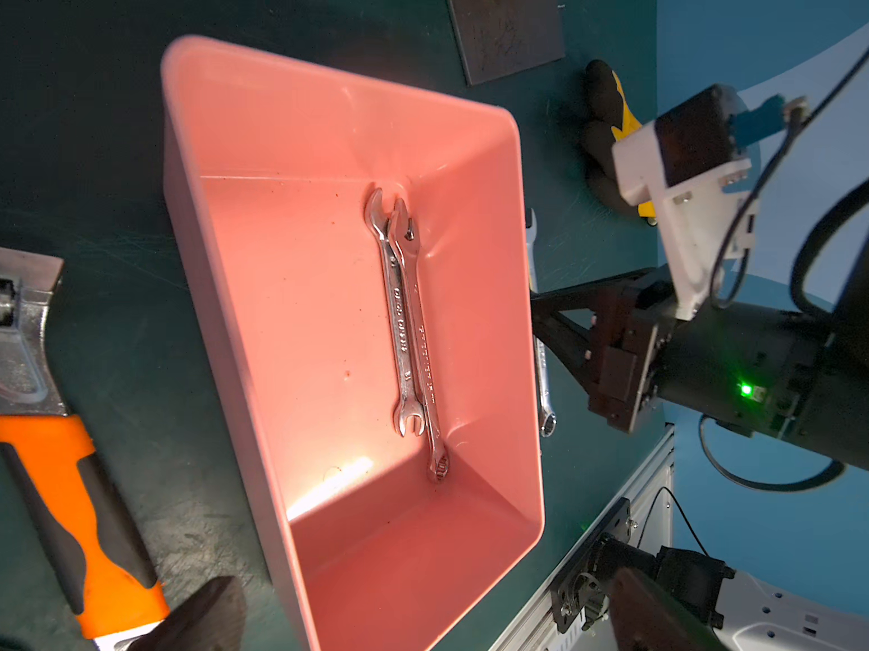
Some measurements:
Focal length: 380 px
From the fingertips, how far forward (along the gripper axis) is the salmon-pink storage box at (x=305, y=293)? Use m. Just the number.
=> 0.138
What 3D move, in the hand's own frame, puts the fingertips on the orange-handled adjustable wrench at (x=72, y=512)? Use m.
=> left 0.139, down 0.030, forward 0.042
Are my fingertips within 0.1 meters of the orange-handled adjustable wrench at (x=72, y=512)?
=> No.
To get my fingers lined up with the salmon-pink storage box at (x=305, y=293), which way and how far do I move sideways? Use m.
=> left 0.070
